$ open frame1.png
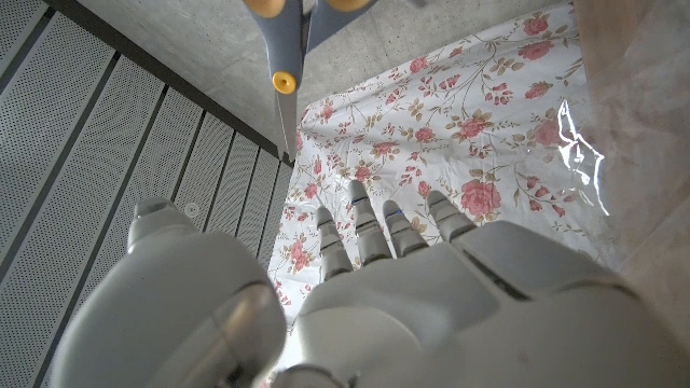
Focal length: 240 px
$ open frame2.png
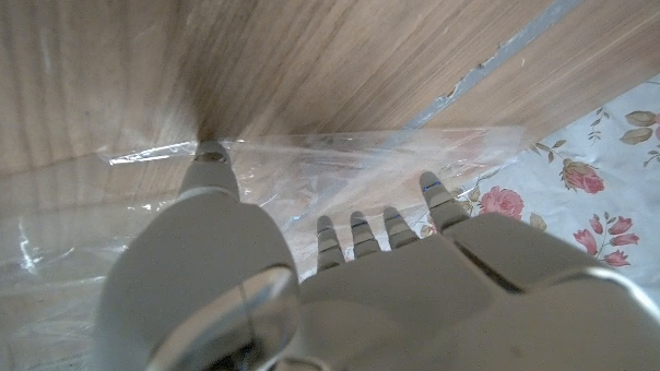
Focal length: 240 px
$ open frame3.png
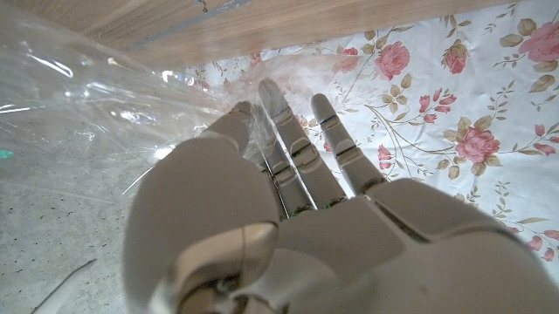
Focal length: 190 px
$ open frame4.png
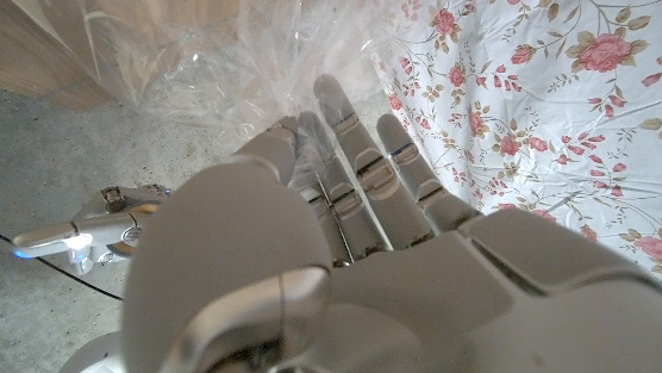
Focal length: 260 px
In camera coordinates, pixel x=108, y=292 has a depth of 72 cm.
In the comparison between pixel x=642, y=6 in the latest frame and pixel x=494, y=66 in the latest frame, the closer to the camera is pixel x=642, y=6 in the latest frame.
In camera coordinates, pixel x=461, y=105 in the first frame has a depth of 68 cm.
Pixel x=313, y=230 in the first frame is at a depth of 81 cm.
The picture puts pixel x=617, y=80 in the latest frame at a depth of 44 cm.
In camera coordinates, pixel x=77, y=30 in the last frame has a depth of 33 cm.
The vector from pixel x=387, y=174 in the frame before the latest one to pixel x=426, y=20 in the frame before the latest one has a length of 29 cm.
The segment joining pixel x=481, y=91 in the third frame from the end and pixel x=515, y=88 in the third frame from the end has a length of 4 cm.
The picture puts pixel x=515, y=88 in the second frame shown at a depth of 21 cm.
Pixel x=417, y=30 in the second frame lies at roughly 13 cm from the camera.
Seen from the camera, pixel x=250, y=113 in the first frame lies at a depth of 153 cm.
